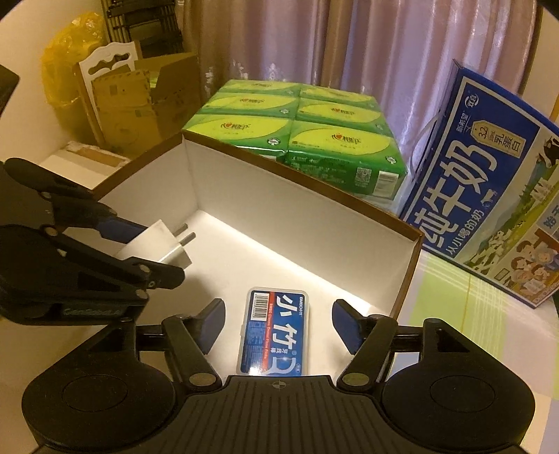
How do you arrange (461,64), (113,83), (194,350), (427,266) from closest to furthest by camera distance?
(194,350) < (461,64) < (427,266) < (113,83)

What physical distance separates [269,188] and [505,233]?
271 millimetres

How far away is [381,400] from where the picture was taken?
0.049 m

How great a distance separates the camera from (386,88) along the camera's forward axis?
3.240 feet

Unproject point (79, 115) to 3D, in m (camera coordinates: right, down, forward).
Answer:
(-0.964, -0.606, 0.871)

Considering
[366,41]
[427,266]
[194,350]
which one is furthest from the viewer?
[366,41]

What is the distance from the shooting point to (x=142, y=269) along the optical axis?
14.0 centimetres

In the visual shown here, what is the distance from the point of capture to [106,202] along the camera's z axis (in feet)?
0.648

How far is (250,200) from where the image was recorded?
25.3 centimetres

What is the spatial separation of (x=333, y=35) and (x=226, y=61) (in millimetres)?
651

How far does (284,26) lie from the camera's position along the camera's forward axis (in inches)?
36.66

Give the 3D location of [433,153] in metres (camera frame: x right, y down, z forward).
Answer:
(0.150, -0.087, 0.214)

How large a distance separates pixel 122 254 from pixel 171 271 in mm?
47

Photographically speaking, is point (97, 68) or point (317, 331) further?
point (97, 68)

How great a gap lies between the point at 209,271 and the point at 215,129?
0.163m

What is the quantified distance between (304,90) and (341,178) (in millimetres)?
213

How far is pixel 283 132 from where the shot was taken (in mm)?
279

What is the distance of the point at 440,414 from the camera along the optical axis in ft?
0.129

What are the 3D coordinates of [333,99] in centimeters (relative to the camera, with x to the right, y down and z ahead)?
(8.2, -22.2, 35.9)

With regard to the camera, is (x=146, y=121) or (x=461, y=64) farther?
(x=146, y=121)

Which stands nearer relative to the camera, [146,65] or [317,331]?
[317,331]

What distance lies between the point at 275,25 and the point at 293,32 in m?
0.098

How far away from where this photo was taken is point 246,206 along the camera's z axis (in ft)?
0.868
